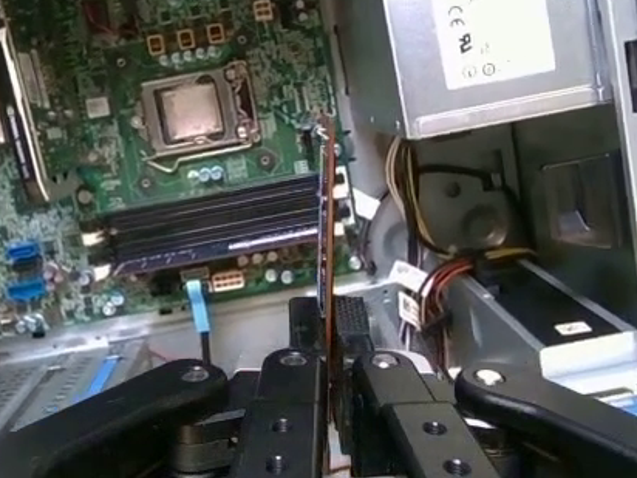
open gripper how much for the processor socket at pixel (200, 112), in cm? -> Roughly 4.8 cm.
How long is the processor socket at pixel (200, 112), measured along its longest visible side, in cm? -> 6.7 cm end to end.
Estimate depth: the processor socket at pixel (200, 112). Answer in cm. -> The depth is 37.0 cm.
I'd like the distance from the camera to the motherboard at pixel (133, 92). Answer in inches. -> Somewhere near 14.7 in.
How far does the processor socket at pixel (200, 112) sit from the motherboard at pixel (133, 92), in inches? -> The distance is about 1.7 in.
